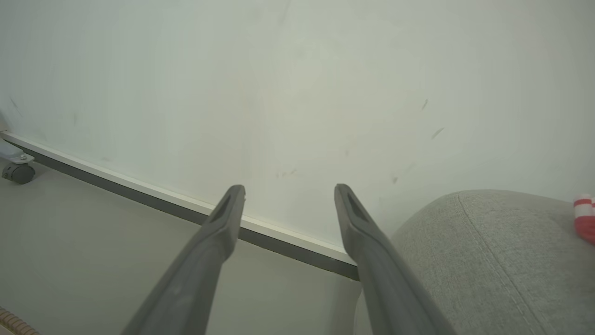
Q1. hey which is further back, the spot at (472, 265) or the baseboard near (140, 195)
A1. the baseboard near (140, 195)

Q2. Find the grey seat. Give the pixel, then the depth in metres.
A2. (488, 251), 0.159m

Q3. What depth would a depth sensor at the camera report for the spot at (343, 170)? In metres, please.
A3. about 0.411m

